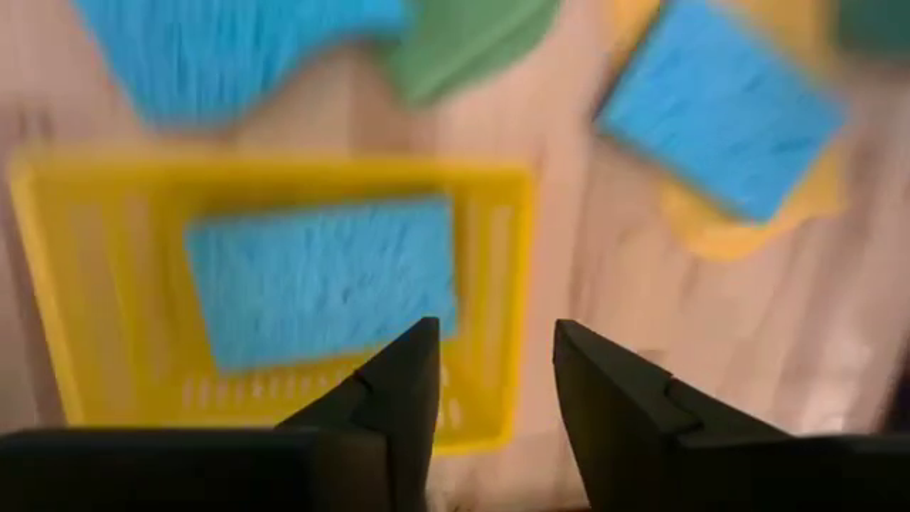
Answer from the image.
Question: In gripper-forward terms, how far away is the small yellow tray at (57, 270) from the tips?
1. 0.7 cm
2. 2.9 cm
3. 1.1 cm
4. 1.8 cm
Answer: 2. 2.9 cm

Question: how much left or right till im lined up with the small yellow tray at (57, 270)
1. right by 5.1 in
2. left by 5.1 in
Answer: 2. left by 5.1 in

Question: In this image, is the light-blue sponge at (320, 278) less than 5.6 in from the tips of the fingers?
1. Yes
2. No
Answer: 1. Yes

